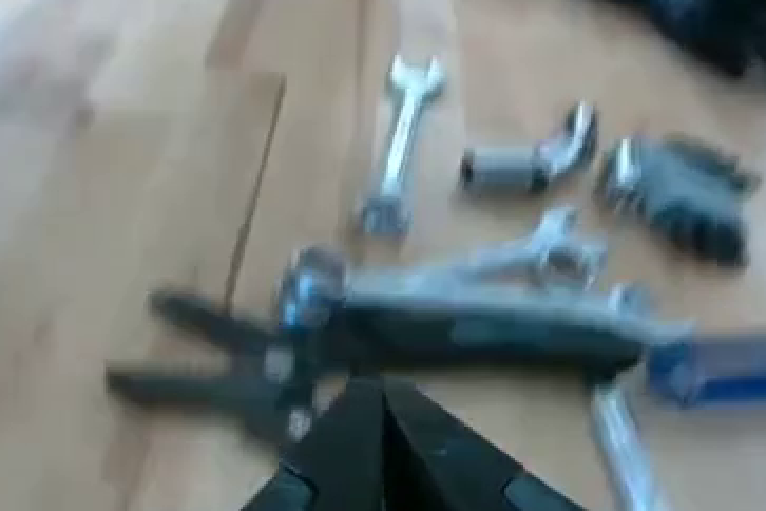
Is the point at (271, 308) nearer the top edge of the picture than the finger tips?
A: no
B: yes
B

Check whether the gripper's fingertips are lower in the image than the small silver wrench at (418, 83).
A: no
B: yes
B

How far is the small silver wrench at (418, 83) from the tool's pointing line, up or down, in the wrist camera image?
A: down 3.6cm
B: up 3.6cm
B

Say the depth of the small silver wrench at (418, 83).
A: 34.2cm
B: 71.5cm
A

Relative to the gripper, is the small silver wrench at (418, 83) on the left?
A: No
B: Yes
A

